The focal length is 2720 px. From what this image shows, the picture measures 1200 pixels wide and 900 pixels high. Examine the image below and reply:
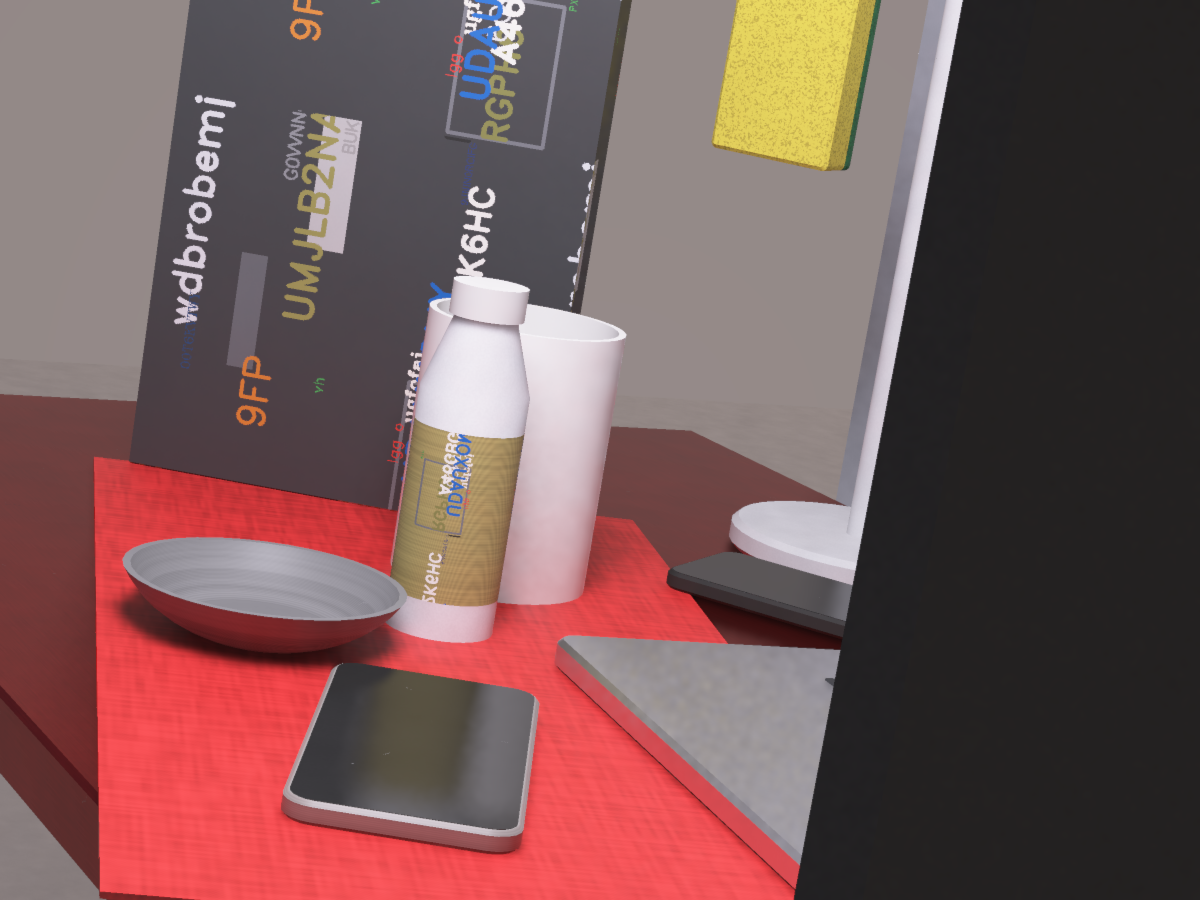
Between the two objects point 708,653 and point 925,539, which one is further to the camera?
point 708,653

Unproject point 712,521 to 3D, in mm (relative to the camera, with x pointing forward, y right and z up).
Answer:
(1374, 57, -36)

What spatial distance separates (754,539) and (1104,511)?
814mm

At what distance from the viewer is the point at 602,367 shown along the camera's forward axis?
3.743ft

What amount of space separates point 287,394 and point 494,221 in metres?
0.127

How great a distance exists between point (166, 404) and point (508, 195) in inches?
7.48

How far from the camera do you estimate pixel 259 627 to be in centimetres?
99.0

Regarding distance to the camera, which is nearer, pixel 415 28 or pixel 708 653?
pixel 708 653

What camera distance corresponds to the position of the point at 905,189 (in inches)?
64.40

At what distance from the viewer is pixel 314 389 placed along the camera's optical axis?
126.6 centimetres

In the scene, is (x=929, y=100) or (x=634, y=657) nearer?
(x=634, y=657)

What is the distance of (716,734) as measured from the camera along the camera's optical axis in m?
0.970

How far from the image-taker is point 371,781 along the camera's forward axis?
871 mm

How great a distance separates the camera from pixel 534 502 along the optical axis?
1.138 metres

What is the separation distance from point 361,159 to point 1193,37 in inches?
31.69

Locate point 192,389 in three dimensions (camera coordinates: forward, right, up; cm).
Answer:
(127.2, -19.0, 2.8)

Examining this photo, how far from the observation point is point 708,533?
1.346 metres
